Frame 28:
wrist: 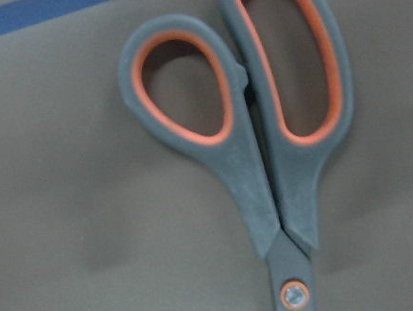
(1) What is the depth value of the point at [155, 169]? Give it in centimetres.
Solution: 17.4
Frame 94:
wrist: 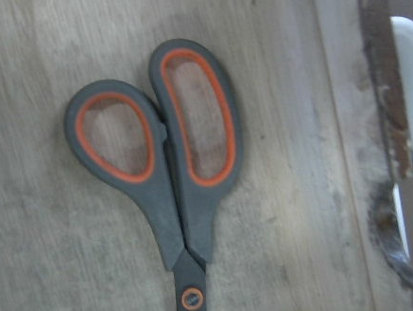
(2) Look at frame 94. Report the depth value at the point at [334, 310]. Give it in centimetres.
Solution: 21.3
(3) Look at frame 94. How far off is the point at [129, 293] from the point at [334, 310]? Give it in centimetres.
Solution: 9.9
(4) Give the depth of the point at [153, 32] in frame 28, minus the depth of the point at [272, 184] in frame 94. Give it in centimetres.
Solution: -5.3
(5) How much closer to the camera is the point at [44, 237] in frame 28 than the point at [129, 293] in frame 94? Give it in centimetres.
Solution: 2.9
